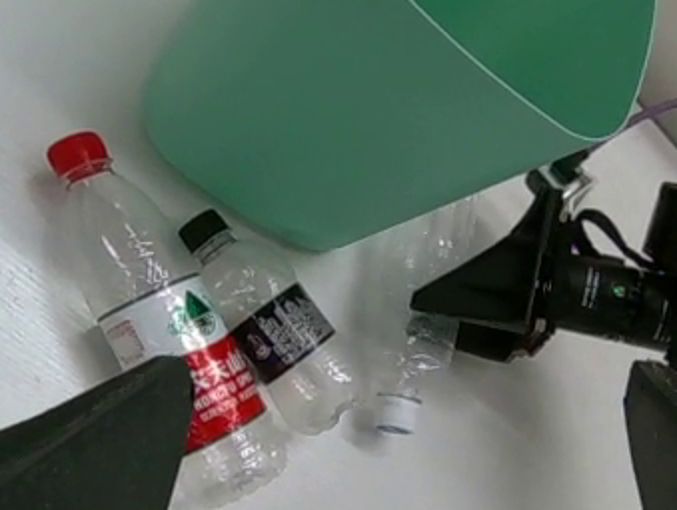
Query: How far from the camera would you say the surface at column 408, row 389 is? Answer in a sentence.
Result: It's about 58.6 cm away.
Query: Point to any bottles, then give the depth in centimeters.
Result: column 158, row 321, 44.4 cm
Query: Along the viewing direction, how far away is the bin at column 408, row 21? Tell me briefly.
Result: Looks like 33.2 cm.
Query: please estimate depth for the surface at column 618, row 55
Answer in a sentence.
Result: It's about 43.5 cm away.
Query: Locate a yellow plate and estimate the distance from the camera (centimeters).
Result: I can't tell, because I don't see any yellow plate.
